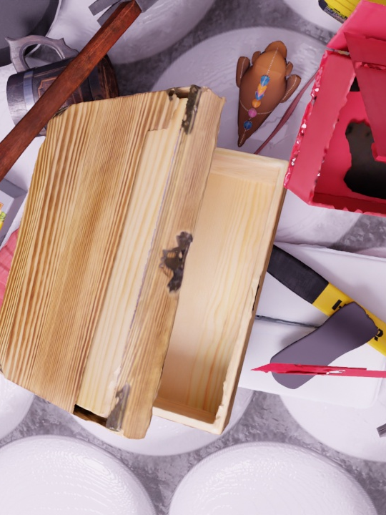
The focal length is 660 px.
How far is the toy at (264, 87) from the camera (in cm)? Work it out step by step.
Endpoints: (301, 77), (237, 143)
True size ≈ 9.6 cm
Size in the image = √((301 - 237)² + (143 - 77)²) = 92 px
Distance from the camera = focal length × true size / size in the image = 660 × 9.6 / 92 = 68.9 cm
